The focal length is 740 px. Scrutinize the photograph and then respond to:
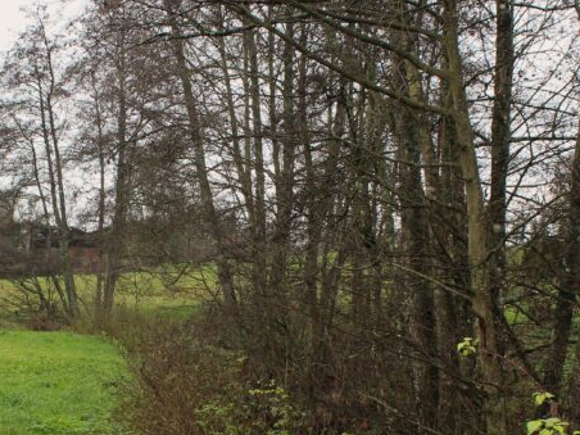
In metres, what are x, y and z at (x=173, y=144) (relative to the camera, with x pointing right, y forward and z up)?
(-1.62, 10.47, 0.98)

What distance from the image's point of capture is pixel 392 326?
6781mm

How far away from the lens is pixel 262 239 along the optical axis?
10.4m

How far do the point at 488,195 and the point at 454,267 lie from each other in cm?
140

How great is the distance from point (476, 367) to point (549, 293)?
900mm

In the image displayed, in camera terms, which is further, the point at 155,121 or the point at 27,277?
the point at 27,277

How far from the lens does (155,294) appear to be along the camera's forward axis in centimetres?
1718

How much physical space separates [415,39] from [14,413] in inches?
322

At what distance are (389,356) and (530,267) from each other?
1570mm

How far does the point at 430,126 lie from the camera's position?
7.17 metres

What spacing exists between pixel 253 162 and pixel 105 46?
3259 millimetres

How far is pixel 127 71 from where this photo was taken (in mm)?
12113

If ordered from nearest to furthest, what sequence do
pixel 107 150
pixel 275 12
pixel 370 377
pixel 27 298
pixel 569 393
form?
1. pixel 569 393
2. pixel 370 377
3. pixel 275 12
4. pixel 107 150
5. pixel 27 298

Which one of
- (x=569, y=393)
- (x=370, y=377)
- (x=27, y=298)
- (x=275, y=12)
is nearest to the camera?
(x=569, y=393)

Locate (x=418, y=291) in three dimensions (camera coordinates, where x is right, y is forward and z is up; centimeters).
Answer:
(125, 722, -74)

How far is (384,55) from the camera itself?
8169 millimetres

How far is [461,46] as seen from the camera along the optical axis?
25.1 ft

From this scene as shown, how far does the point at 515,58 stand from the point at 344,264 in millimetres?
2941

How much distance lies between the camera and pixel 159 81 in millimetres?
12985

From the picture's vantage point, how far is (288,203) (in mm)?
9298

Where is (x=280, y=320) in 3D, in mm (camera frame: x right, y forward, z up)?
(-135, 10090, -1419)

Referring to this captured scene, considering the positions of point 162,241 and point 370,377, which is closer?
point 370,377

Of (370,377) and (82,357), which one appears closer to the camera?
(370,377)
